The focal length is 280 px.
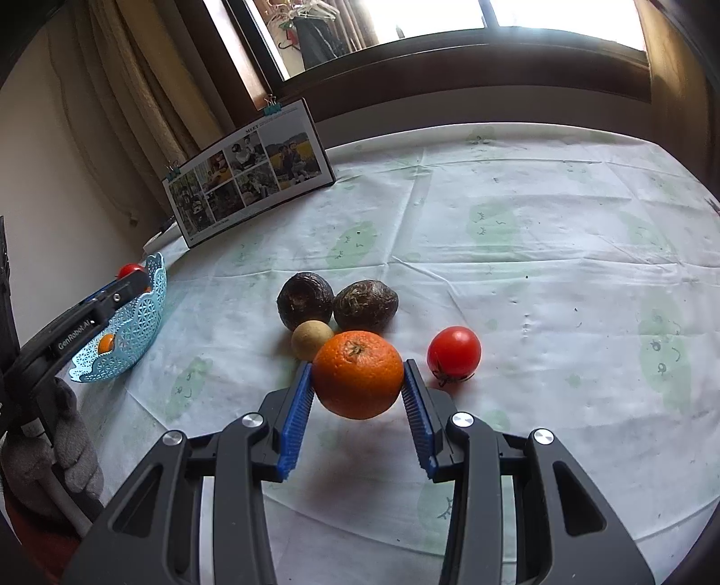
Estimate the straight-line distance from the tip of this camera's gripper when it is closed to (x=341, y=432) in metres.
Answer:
0.04

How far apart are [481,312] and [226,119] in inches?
37.90

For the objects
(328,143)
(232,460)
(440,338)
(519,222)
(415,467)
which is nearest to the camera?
(232,460)

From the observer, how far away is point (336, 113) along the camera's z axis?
64.4cm

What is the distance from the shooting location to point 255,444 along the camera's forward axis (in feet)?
0.23

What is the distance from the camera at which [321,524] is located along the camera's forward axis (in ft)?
0.32

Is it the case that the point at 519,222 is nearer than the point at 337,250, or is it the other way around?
the point at 519,222

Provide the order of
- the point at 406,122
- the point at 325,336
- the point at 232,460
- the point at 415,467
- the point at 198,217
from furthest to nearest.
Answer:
the point at 406,122 > the point at 198,217 > the point at 325,336 > the point at 415,467 > the point at 232,460

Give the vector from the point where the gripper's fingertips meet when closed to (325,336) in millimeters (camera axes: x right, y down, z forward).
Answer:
(-20, -13, 29)

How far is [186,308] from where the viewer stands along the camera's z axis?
11.12 inches

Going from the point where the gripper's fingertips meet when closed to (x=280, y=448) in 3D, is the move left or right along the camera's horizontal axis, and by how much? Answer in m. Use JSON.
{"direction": "left", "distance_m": 0.024}

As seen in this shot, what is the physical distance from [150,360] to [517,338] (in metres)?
0.34

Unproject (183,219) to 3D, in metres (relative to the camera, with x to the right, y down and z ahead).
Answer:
(-0.311, -0.138, 0.410)

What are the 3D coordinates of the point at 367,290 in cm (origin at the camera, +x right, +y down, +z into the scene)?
(0.6, -0.4, 16.5)

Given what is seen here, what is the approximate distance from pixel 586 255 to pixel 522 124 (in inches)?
11.32

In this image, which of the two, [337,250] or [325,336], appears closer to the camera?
[325,336]

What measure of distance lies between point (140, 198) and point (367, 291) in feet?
3.54

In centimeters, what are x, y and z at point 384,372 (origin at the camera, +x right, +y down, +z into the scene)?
(1.0, 2.9, 10.4)

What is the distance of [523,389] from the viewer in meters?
0.11

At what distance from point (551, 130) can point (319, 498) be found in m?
0.49

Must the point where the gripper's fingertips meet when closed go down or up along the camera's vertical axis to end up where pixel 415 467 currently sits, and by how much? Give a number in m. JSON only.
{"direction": "down", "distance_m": 0.041}

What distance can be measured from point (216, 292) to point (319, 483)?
23.7cm

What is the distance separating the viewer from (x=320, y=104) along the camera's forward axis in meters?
0.63

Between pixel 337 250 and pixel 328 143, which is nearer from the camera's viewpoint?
pixel 337 250

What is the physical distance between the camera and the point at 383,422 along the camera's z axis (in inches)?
5.02

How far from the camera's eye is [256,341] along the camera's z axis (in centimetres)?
20.0

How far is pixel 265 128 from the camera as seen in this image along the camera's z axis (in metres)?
0.34
